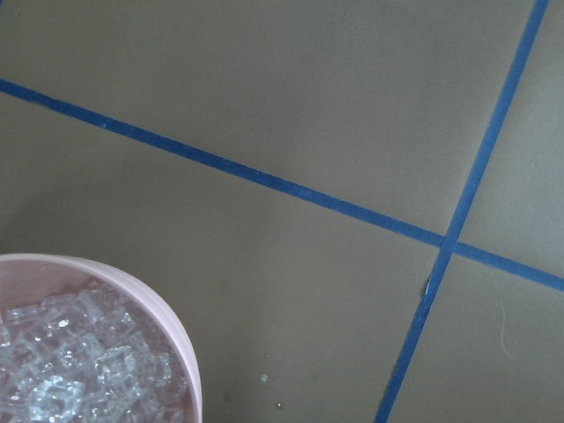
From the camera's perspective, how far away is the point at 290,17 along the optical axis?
316 mm

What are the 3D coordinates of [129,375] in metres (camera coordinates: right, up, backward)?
(-0.107, -0.115, -0.283)

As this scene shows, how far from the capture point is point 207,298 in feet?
1.079

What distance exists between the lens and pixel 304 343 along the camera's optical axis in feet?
1.081

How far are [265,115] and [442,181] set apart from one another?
14.9cm

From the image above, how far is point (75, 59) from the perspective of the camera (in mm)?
320

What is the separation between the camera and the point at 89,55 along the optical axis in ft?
1.050

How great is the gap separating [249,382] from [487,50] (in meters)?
0.323

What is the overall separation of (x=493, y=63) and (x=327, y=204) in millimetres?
168

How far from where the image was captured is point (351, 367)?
1.082 feet

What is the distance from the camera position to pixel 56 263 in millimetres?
238

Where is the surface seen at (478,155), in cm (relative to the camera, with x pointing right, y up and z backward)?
(15.3, 4.3, -31.9)

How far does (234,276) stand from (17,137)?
0.206m

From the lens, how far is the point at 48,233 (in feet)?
1.077

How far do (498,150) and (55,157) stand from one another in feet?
1.149

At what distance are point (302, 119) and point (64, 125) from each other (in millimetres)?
189

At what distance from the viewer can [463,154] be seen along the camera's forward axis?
1.046 ft

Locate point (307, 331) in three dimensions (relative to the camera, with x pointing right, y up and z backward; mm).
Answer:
(19, -98, -329)
